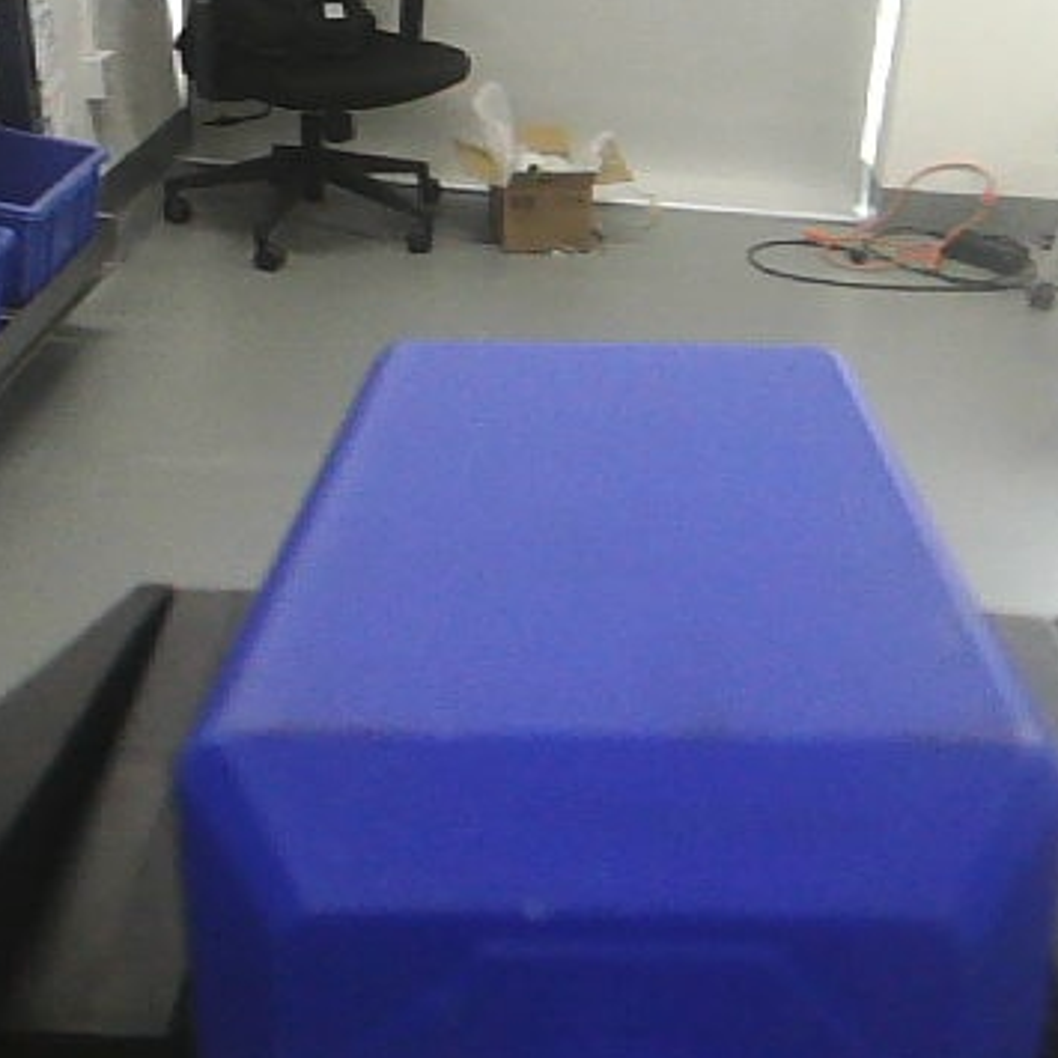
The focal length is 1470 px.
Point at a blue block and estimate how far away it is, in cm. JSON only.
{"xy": [618, 600], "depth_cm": 8.4}
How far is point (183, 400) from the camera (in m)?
2.411
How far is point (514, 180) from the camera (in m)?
3.160
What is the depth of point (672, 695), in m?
0.075
